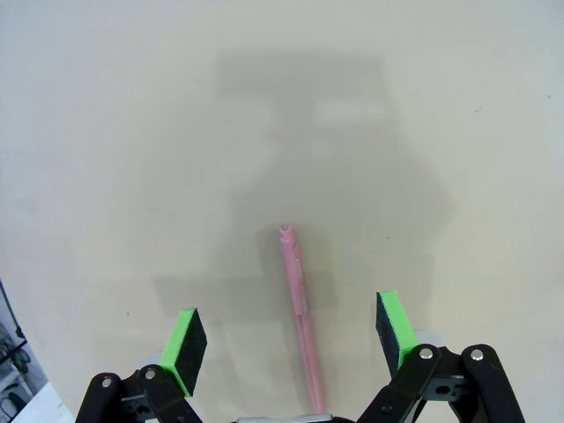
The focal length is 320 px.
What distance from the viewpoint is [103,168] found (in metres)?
0.163

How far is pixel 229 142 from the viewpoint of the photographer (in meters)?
0.153

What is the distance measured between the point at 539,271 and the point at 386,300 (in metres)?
0.125

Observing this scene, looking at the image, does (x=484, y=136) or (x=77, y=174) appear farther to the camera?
(x=77, y=174)

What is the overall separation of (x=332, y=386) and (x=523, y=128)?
0.642 feet

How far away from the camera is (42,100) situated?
15.5 cm

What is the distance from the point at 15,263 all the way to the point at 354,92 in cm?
27.2

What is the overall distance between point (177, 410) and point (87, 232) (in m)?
0.141

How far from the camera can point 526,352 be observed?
0.173 m

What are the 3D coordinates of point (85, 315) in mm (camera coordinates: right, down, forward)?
(-143, 70, 193)

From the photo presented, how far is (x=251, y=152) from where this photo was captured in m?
0.154

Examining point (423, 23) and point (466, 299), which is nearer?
point (423, 23)

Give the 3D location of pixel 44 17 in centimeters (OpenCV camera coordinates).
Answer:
(-16.1, -13.5, 13.9)

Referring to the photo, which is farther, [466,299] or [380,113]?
[466,299]

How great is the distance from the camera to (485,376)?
76 millimetres

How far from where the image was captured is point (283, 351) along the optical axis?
0.602ft

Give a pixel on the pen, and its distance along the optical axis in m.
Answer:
(298, 325), 0.174 m

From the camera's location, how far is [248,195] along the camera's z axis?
16.0 centimetres
